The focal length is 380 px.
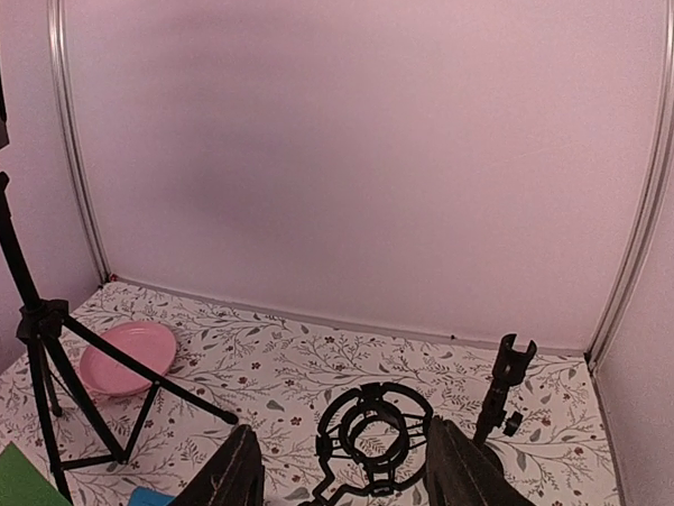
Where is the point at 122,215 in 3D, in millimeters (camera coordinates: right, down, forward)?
(-509, -86, 808)

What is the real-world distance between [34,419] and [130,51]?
714 millimetres

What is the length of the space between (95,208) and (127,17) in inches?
18.61

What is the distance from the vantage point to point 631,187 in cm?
48.8

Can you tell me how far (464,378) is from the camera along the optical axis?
0.599 metres

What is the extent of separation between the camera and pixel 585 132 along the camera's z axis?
478 mm

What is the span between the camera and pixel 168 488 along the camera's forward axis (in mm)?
416

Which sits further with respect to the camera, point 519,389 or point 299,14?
point 519,389

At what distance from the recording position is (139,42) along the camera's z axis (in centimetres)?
59.8

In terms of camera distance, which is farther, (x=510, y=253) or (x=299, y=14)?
(x=510, y=253)

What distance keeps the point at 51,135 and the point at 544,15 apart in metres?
1.007

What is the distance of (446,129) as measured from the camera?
1.781 feet

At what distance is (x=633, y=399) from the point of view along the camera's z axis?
462mm

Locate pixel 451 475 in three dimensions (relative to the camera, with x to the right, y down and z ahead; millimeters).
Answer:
(26, 51, 75)

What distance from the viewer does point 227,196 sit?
70.3cm

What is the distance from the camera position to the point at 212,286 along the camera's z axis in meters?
0.819

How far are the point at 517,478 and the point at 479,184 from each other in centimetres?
44.2

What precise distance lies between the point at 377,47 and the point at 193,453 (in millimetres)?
654

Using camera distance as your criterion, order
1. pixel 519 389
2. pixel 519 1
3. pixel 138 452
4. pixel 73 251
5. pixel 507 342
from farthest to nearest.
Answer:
pixel 73 251 > pixel 519 389 > pixel 138 452 > pixel 519 1 > pixel 507 342

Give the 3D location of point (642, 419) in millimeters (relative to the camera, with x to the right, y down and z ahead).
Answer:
(470, 259, 420)

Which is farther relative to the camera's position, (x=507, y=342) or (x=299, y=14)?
(x=299, y=14)

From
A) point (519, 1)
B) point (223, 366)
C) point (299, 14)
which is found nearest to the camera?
point (519, 1)

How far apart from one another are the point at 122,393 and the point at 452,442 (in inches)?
24.93
